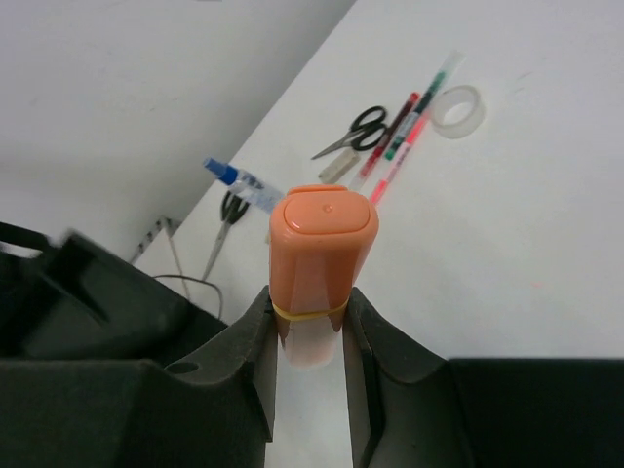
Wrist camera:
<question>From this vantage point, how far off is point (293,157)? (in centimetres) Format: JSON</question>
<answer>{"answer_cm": 54.1}</answer>
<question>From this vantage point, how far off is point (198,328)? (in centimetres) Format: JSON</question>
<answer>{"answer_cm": 21.6}</answer>
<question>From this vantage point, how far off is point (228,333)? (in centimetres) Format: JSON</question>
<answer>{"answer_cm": 9.6}</answer>
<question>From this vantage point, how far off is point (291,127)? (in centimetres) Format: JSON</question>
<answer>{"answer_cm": 57.5}</answer>
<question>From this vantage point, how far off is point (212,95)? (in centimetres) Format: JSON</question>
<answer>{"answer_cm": 66.8}</answer>
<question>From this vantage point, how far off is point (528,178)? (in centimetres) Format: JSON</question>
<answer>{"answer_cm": 32.2}</answer>
